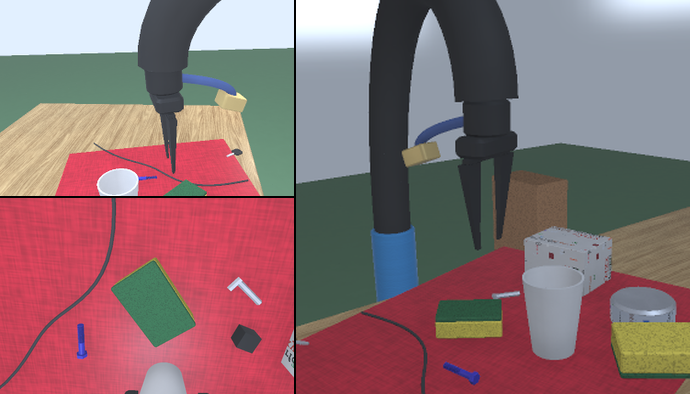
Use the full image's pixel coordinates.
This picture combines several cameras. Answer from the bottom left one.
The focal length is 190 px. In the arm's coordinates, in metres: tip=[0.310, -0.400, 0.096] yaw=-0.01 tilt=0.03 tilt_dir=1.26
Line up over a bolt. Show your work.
Bolt: pixel (81, 342)
Where the gripper would land: (168, 328)
Error right in the picture ≈ -0.114 m
Error up in the picture ≈ -0.035 m
Picture right, in the arm's axes = (cos(yaw), sin(yaw)) = (cos(-0.01), sin(-0.01)) = (1.000, -0.010)
Picture up, in the arm's axes = (-sin(yaw), cos(yaw)) = (0.010, 1.000)
Move = error right · picture right + error up · picture up = -0.114 · (1.000, -0.010) + (-0.035) · (0.010, 1.000) = (-0.114, -0.034) m
Goal = tip + move = (0.310, -0.400) + (-0.114, -0.034) = (0.196, -0.434) m
Length of the move = √((-0.114)² + (-0.034)²) = 0.119 m
Already lined up (within 0.02 m)? 0.119 ≥ 0.02, so no
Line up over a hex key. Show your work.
Hex key: pixel (245, 289)
Where the gripper would land: (168, 328)
Error right in the picture ≈ 0.089 m
Error up in the picture ≈ 0.040 m
Picture right, in the arm's axes = (cos(yaw), sin(yaw)) = (cos(-0.01), sin(-0.01)) = (1.000, -0.010)
Picture up, in the arm's axes = (-sin(yaw), cos(yaw)) = (0.010, 1.000)
Move = error right · picture right + error up · picture up = 0.089 · (1.000, -0.010) + 0.040 · (0.010, 1.000) = (0.089, 0.039) m
Goal = tip + move = (0.310, -0.400) + (0.089, 0.039) = (0.399, -0.361) m
Length of the move = √(0.089² + 0.039²) = 0.097 m
Already lined up (within 0.02 m)? 0.097 ≥ 0.02, so no
